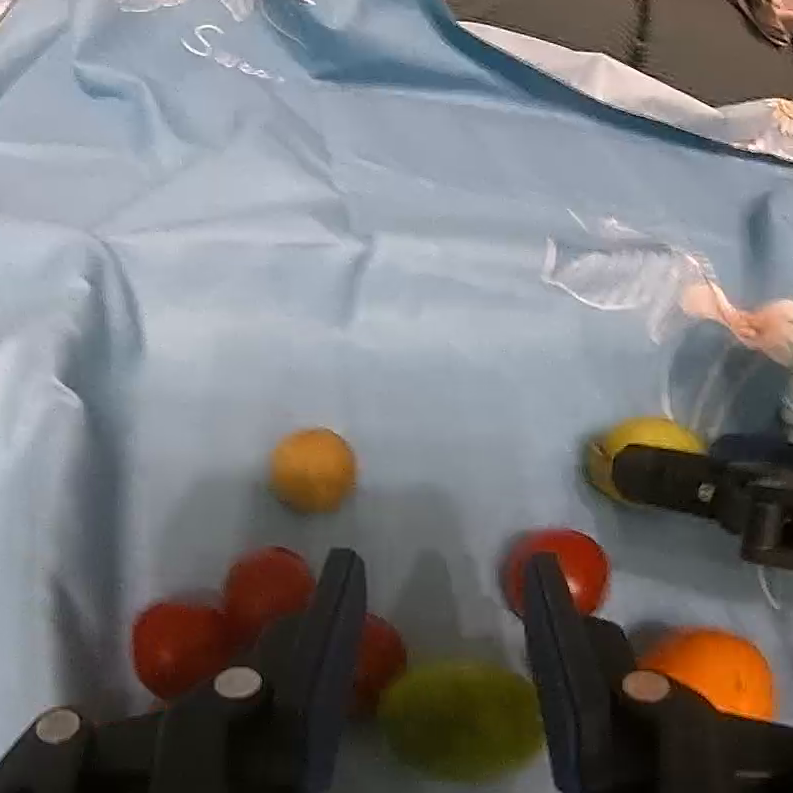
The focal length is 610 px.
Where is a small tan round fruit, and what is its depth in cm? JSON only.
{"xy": [313, 469], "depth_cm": 17.4}
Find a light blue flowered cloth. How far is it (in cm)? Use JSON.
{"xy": [303, 242], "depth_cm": 22.1}
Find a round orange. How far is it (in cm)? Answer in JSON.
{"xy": [713, 667], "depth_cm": 14.9}
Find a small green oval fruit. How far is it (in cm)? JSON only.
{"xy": [460, 719], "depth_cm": 12.5}
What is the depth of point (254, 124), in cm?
27.6
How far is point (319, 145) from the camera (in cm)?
32.4
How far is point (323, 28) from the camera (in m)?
0.377
